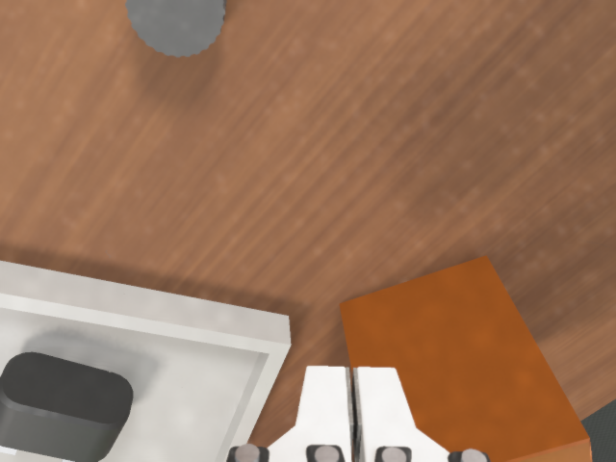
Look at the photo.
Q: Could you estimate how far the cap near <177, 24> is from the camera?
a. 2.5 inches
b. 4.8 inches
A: b
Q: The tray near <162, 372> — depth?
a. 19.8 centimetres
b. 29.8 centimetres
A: a
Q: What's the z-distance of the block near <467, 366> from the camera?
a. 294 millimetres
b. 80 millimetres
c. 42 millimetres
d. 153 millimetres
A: d
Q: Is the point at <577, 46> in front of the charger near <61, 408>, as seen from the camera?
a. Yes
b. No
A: a
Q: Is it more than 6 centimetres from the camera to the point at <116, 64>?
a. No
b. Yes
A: b
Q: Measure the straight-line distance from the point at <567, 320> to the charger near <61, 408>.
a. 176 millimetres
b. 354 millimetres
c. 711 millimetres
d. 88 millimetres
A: a
